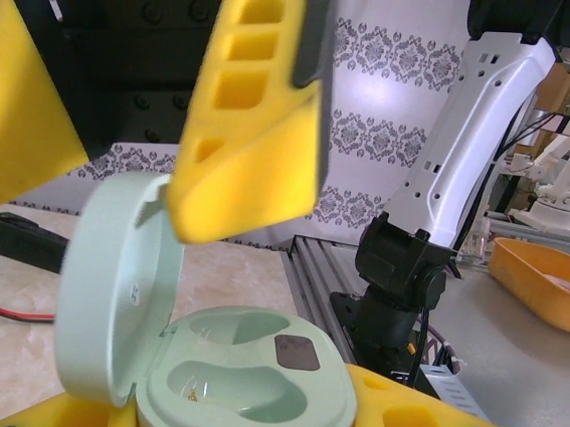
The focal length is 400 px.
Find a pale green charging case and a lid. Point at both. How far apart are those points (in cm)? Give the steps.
Pale green charging case: pixel (242, 389), depth ≈ 7.0 cm
Lid: pixel (124, 326), depth ≈ 7.0 cm
Offset across the image ≈ 2.4 cm
Depth offset = 7.0 - 7.0 = 0.0 cm
Straight-line distance = sqrt(offset across the image^2 + depth offset^2) = sqrt(2.4^2 + 0.0^2) = 2.4 cm
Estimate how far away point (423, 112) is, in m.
0.679
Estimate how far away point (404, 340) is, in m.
0.443
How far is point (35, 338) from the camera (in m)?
0.367
